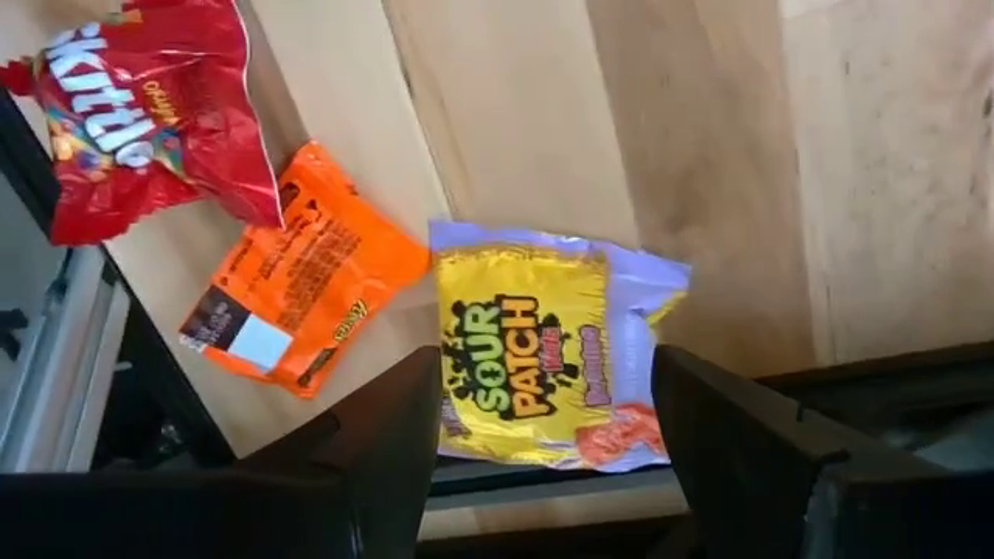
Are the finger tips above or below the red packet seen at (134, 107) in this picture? below
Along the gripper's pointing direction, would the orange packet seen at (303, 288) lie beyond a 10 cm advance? no
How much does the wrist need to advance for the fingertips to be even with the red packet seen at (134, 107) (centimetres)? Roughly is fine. 4 cm
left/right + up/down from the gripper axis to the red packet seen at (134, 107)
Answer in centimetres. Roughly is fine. left: 11 cm, up: 5 cm
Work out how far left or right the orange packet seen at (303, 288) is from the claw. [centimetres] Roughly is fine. left: 7 cm
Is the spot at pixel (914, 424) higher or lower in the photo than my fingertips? lower
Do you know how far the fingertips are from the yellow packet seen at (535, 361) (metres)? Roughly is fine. 0.04 m
